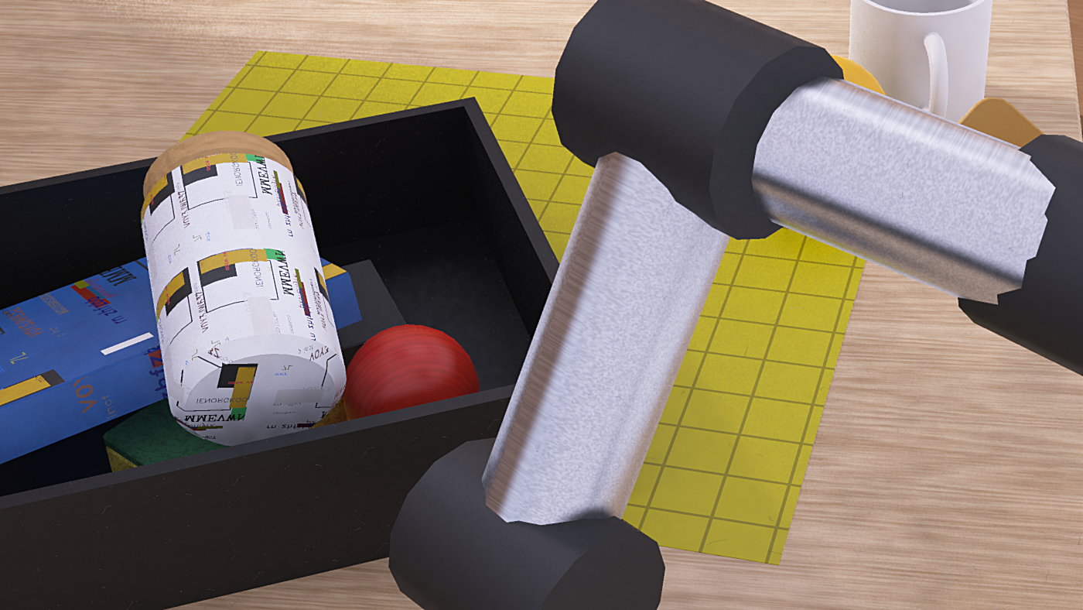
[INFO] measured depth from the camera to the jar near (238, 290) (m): 0.800
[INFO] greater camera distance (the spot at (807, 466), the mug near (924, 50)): mug near (924, 50)
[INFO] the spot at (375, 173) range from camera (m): 1.015
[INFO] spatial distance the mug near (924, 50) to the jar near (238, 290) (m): 0.455
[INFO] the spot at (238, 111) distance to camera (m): 1.171
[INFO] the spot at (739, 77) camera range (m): 0.590
